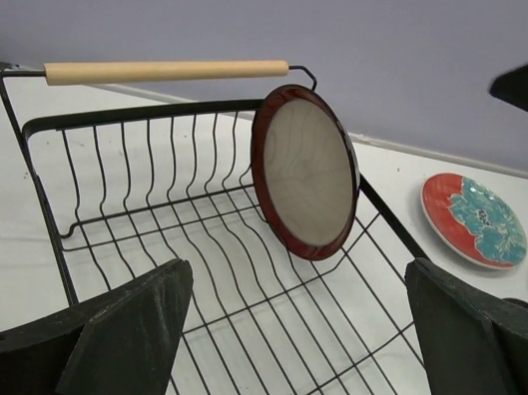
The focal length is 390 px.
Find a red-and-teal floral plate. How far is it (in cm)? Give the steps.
Location: (472, 219)
Edge pixels: (424, 184), (523, 259)
Span in pixels = √((523 − 424)² + (259 − 184)²) = 124 px
Actual span ≈ 21.2 cm
Distance from the camera = focal length × actual span ÷ span in pixels = 390 × 21.2 ÷ 124 = 66.7 cm
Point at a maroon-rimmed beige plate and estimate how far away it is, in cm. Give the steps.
Location: (305, 175)
Edge pixels: (305, 88), (305, 258)
Span in pixels = 258 − 88 = 170 px
Actual span ≈ 19.9 cm
Distance from the camera = focal length × actual span ÷ span in pixels = 390 × 19.9 ÷ 170 = 45.7 cm
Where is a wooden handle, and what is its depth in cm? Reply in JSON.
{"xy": [59, 73], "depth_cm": 32.1}
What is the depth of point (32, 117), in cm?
53.1
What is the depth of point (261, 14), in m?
0.575
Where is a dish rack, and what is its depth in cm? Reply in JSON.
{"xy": [298, 362], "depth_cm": 43.5}
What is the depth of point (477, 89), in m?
0.722
